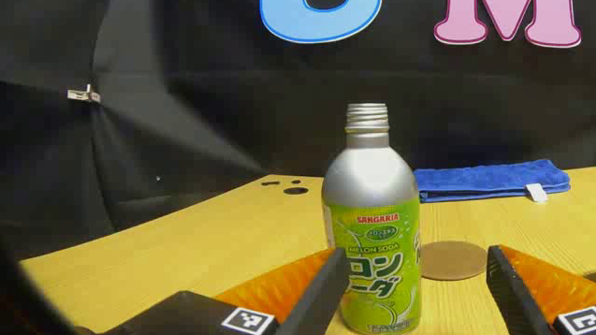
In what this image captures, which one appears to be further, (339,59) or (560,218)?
(339,59)

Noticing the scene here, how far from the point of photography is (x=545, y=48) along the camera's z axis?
1.421ft

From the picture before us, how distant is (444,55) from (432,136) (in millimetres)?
208

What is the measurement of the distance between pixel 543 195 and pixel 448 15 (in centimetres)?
46.8

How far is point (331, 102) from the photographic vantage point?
659 mm

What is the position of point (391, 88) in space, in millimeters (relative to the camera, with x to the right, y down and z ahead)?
(199, -194, 602)

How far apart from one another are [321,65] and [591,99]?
67.4 centimetres

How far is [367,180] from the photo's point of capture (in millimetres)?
169

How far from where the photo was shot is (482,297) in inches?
8.96

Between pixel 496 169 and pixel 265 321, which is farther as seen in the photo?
pixel 496 169

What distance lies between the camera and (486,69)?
0.507 m

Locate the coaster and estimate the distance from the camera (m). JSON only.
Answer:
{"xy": [454, 259], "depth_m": 0.310}

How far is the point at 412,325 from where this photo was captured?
0.204 meters

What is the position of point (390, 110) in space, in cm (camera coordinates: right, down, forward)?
(20.2, -14.1, 62.3)

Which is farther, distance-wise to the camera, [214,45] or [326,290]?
[214,45]

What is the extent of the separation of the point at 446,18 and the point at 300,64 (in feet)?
1.130

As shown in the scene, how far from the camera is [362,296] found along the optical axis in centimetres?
19.1

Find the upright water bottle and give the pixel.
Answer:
(371, 229)

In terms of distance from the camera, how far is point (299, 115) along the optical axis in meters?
0.696
